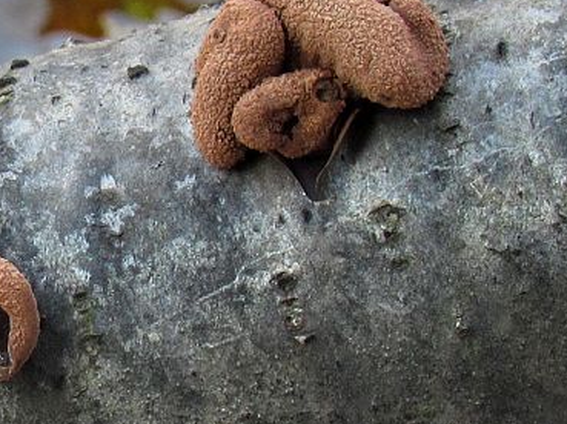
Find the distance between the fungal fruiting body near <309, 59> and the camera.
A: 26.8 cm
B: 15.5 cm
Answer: B
